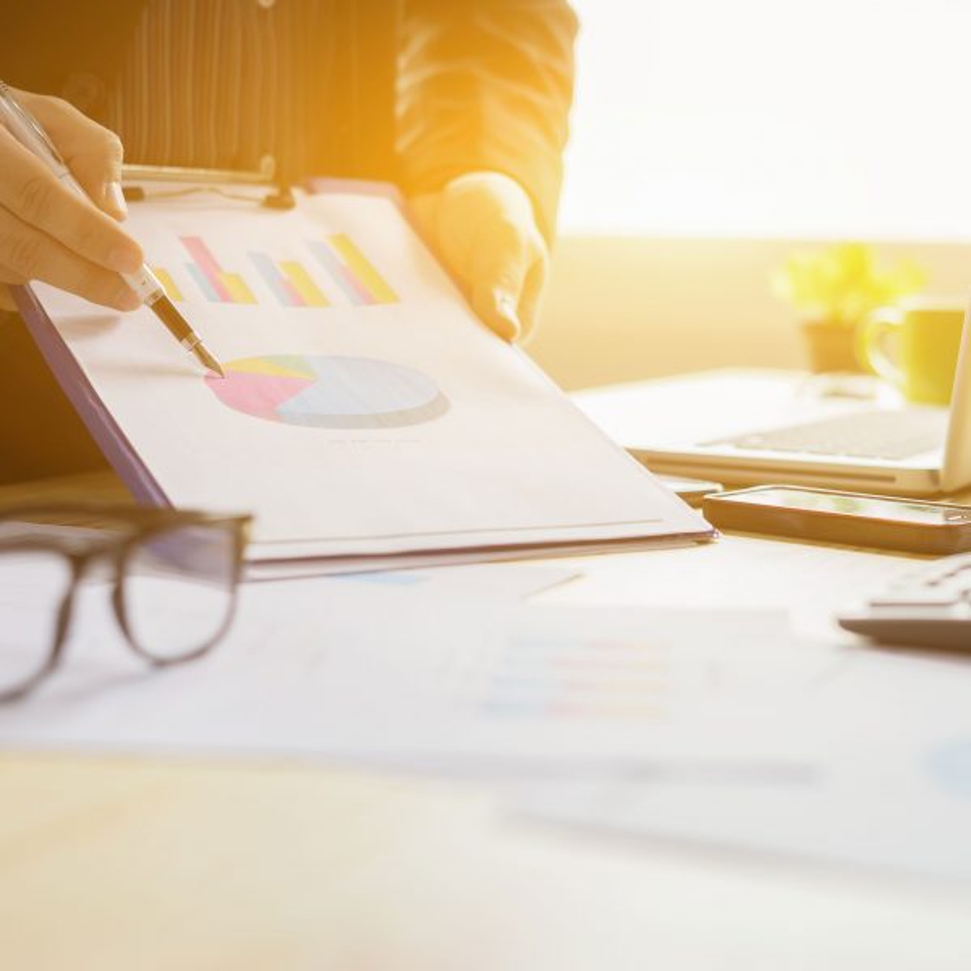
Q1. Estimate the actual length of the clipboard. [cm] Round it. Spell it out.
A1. thirty-two centimetres

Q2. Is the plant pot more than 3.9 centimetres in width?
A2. yes

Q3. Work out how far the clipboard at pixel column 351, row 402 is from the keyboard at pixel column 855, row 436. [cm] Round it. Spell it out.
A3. thirty-six centimetres

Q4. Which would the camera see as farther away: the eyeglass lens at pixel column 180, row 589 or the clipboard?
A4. the clipboard

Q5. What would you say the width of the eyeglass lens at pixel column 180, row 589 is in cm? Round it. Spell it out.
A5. five centimetres

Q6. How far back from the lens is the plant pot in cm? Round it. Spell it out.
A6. one hundred seventy-three centimetres

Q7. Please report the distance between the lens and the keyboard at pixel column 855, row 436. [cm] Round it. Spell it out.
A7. one hundred fourteen centimetres

